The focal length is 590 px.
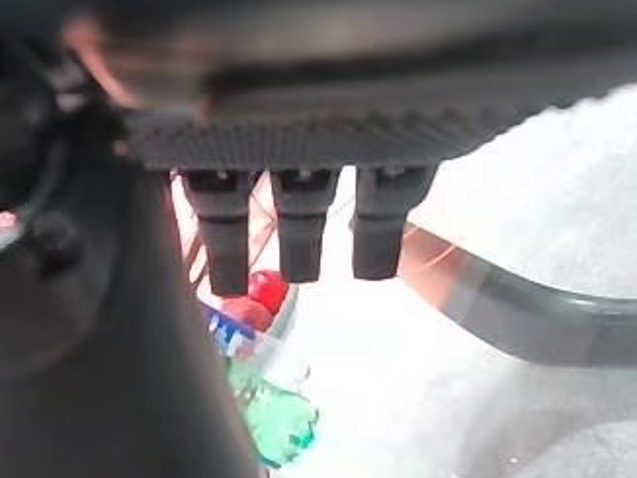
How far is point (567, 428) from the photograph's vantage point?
2.160 feet

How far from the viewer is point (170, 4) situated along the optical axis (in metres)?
0.05

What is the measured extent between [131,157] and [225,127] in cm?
1.1

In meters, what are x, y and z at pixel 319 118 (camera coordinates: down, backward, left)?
(-0.012, -0.062, 0.000)

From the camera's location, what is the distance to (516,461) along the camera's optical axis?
68.7 centimetres

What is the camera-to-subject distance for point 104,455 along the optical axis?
65 mm

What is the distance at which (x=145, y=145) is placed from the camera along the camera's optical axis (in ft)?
0.21

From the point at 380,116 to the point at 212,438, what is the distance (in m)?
0.04

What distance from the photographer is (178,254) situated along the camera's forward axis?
0.230 feet

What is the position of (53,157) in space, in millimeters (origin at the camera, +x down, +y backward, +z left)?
(-8, -57, 26)

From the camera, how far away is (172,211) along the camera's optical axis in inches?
2.85

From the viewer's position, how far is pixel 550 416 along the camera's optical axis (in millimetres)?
688

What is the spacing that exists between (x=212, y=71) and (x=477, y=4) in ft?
0.07

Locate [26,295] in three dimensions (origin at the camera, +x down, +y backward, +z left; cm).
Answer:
(0.5, -5.7, 3.0)

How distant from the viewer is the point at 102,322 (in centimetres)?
6.1

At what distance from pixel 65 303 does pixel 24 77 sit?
0.02 meters

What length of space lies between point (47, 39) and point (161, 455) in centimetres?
4.7
